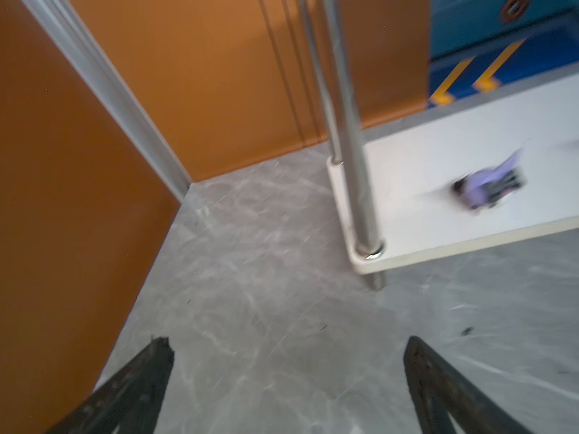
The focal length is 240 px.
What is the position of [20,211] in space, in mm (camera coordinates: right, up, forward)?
(-363, 7, 321)

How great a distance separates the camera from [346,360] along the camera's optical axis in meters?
0.250

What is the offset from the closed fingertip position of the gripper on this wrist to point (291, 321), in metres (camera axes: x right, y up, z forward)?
(0.004, -0.069, 0.201)

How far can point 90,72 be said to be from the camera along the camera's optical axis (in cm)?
45.9

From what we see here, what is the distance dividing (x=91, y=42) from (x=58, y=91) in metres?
0.120

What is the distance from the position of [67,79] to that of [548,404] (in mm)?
732

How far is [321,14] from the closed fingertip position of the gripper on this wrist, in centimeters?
14.6

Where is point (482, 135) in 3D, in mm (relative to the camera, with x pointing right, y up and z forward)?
(238, 95, 302)

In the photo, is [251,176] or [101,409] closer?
[101,409]

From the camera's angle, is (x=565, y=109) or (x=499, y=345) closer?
(x=499, y=345)

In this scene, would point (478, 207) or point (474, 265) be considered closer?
point (478, 207)

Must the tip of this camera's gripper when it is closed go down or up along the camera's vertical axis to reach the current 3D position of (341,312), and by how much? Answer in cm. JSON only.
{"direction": "down", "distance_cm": 5.4}

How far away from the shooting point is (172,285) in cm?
40.5

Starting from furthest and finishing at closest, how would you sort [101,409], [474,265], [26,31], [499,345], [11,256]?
[26,31]
[11,256]
[474,265]
[499,345]
[101,409]

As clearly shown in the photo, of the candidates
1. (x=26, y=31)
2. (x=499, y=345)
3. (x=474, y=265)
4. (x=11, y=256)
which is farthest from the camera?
(x=26, y=31)

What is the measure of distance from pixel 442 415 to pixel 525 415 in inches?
7.29

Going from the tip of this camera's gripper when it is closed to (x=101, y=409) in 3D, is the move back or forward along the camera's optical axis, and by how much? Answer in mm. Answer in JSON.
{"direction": "back", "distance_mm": 32}

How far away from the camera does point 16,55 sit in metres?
0.354

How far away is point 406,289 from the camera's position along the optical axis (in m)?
0.277

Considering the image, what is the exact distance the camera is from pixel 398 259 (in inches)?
9.31

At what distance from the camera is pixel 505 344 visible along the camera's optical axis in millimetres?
218

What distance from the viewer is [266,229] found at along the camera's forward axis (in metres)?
0.421

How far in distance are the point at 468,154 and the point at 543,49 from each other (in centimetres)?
38.7

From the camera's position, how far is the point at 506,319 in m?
0.229

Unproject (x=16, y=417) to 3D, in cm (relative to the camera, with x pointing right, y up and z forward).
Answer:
(-31.3, -21.5, 27.8)

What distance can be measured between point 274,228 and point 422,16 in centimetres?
43.7

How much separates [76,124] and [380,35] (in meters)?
0.570
